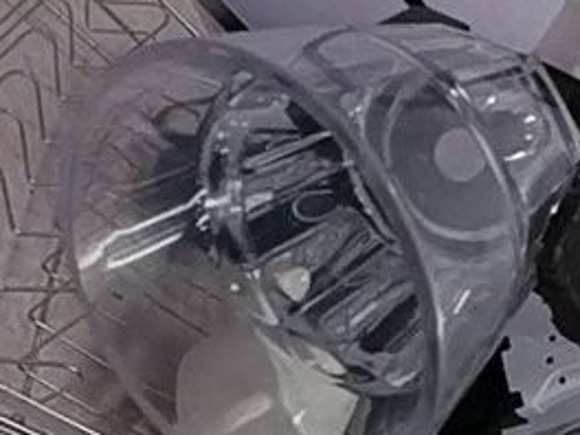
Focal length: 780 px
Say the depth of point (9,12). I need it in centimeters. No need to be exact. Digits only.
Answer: 49
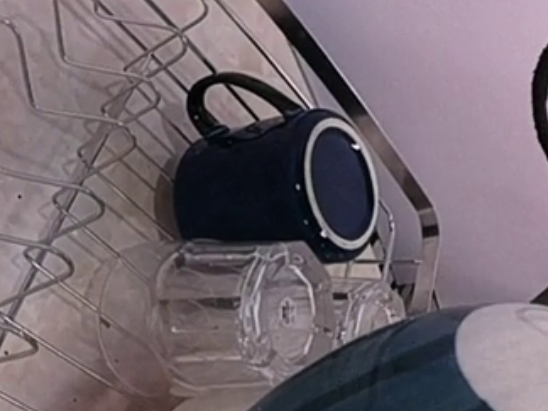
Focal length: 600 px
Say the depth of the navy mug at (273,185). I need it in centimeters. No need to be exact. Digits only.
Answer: 29
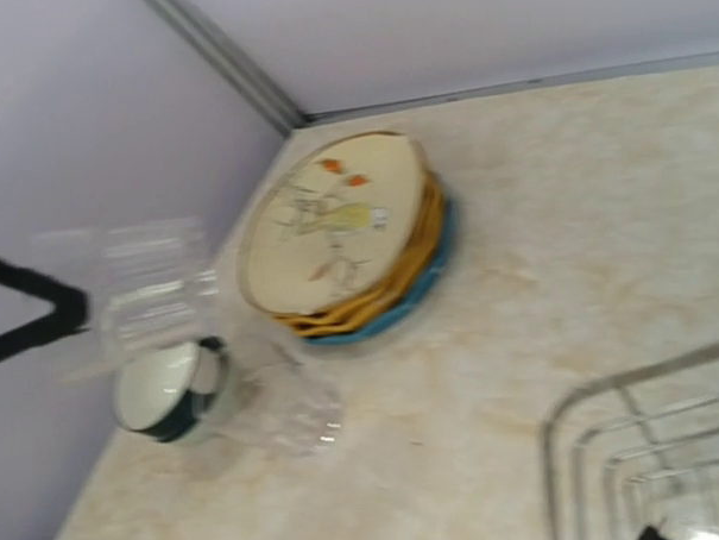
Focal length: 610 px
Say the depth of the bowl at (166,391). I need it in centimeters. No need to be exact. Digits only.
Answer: 53
